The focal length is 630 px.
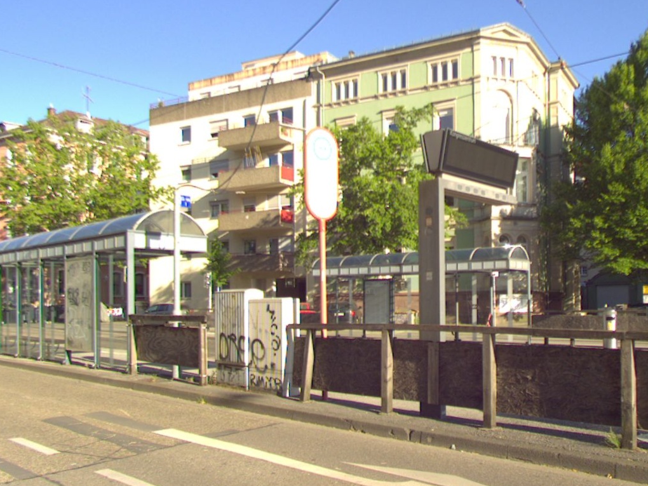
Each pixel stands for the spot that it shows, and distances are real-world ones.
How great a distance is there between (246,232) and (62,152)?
51.7ft

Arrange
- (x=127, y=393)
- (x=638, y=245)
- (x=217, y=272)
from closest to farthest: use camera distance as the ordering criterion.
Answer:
(x=127, y=393) < (x=638, y=245) < (x=217, y=272)

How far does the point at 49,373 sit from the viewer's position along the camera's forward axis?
12911 mm

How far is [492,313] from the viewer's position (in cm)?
1963

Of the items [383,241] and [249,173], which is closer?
[383,241]

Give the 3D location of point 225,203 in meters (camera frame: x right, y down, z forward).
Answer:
(-6.74, -2.60, 45.60)

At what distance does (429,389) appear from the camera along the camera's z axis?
6811mm

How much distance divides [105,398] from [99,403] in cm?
51

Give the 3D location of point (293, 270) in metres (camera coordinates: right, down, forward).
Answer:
(-1.90, 1.79, 41.79)

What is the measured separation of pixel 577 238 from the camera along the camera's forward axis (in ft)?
96.1

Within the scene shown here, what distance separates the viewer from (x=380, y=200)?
32.6 metres

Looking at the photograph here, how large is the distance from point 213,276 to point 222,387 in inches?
1440

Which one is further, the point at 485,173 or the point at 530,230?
the point at 530,230

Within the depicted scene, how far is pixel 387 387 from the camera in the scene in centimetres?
717

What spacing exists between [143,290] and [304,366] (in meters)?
57.3

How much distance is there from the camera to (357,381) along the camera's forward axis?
7.67 m

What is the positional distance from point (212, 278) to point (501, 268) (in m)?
24.5

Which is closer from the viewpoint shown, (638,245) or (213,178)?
(638,245)

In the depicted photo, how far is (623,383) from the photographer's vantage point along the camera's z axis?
17.3 ft

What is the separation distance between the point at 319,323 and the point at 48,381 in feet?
21.9

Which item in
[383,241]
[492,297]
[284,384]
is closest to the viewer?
[284,384]

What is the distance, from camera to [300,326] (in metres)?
8.50

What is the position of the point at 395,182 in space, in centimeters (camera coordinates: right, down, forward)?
(381, -306, 3341)
